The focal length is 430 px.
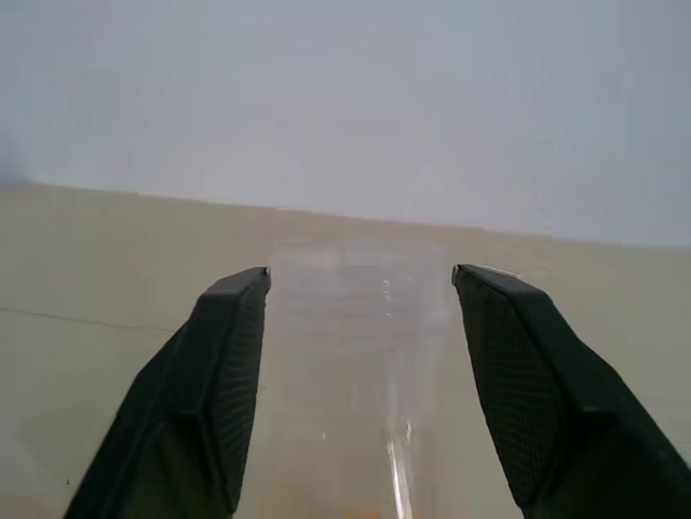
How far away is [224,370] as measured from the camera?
0.062m

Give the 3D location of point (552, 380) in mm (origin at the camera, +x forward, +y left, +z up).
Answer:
(59, -30, -17)

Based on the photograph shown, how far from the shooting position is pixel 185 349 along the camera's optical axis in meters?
0.064

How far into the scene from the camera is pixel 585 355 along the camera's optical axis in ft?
0.207

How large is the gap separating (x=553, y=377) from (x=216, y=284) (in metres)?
0.060

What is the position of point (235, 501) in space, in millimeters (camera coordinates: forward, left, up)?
(70, 17, -40)

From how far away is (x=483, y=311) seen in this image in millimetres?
82

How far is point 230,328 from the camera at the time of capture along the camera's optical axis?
0.220 feet

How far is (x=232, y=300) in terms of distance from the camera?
0.239 ft

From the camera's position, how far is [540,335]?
0.211 ft

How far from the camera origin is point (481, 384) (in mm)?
82

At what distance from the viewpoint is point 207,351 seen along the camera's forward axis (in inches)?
2.47

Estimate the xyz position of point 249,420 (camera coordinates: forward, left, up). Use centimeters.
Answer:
(7.8, 1.7, -3.0)

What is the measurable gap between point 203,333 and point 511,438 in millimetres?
53
